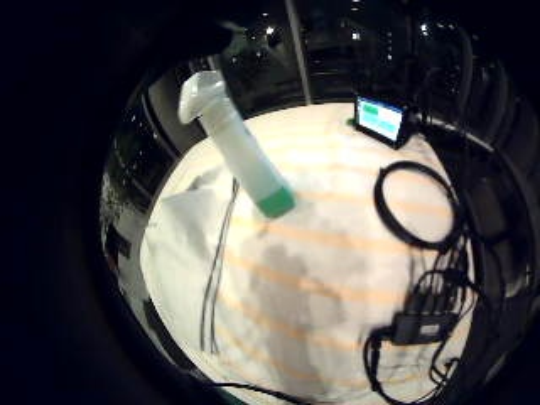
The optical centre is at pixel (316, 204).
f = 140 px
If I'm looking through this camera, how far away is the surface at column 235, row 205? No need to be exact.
The surface at column 235, row 205 sits about 9 in away.
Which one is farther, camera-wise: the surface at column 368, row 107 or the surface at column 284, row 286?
The surface at column 368, row 107 is the more distant one.
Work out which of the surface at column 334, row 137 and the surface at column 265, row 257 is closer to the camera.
Looks like the surface at column 265, row 257.
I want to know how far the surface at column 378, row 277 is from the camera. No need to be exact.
Around 6 in.
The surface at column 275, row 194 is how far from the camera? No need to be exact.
7 in, roughly.
